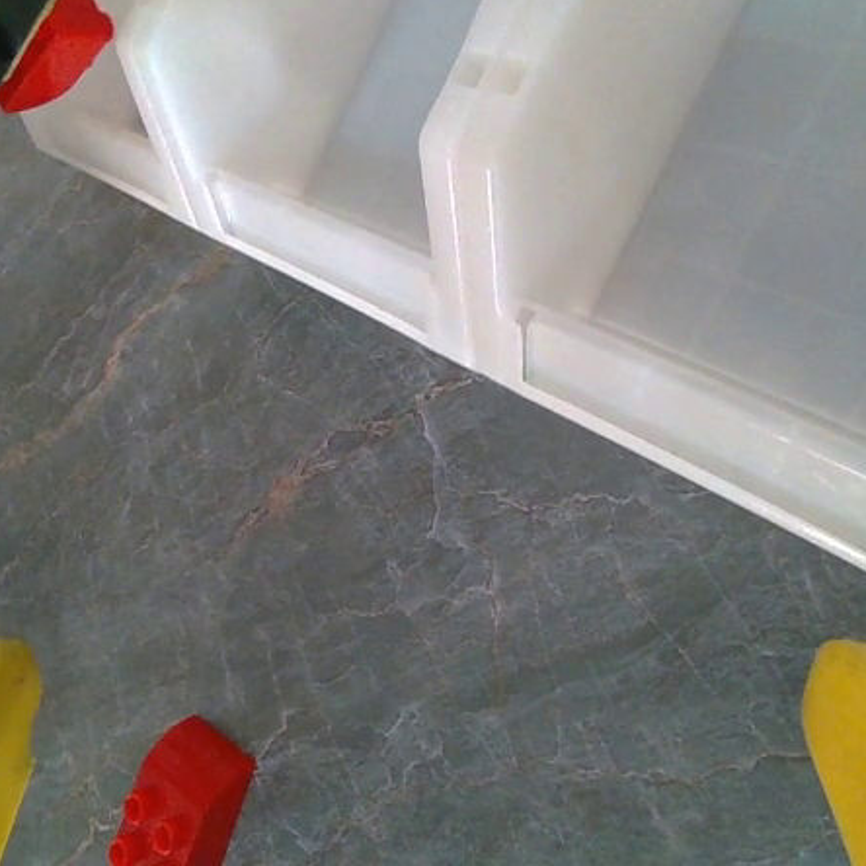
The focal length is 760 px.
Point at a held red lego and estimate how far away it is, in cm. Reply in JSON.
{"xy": [53, 38], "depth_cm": 21.1}
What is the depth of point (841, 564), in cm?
17.5
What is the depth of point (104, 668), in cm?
29.8
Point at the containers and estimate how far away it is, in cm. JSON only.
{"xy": [707, 428], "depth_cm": 16.2}
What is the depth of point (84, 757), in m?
0.30
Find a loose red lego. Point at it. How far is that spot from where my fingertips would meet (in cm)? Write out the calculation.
Where the fingertips would meet: pixel (424, 678), depth ≈ 9.3 cm
Loose red lego: pixel (180, 794), depth ≈ 24.3 cm
Forward = object depth − fingertip depth = 24.3 − 9.3 = 15.0 cm
Right of the fingertips ≈ -7.8 cm
Down from the fingertips ≈ 9.4 cm
Total distance = √(forward² + right² + down²) = √(15.0² + (-7.8)² + 9.4²) = 19.3 cm
